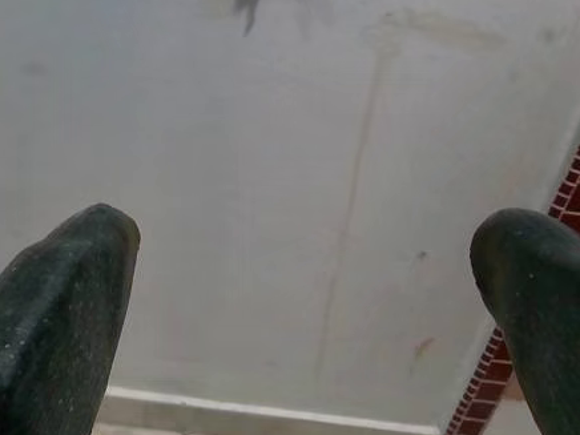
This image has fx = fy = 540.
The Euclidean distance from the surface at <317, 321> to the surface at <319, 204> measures 0.21 meters.
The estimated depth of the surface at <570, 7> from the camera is 0.71 meters.
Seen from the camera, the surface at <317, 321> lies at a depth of 0.91 meters.
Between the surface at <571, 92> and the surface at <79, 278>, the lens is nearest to the surface at <79, 278>.
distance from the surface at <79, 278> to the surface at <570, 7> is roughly 0.80 meters
